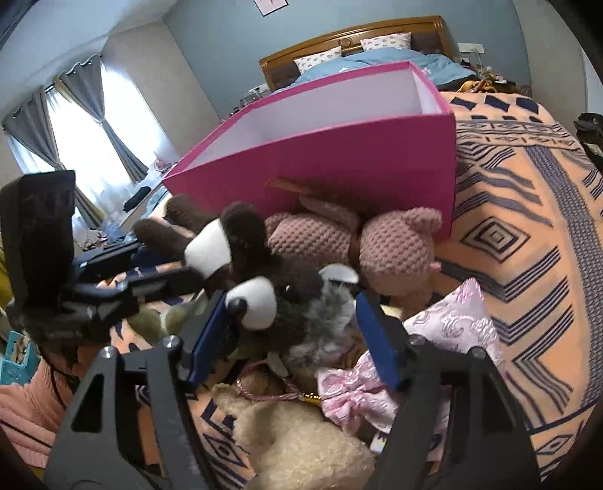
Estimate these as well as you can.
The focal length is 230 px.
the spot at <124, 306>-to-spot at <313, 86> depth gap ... 8.4 inches
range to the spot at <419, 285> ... 5.1 inches
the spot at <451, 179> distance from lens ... 4.9 inches
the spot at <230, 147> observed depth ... 13.6 inches
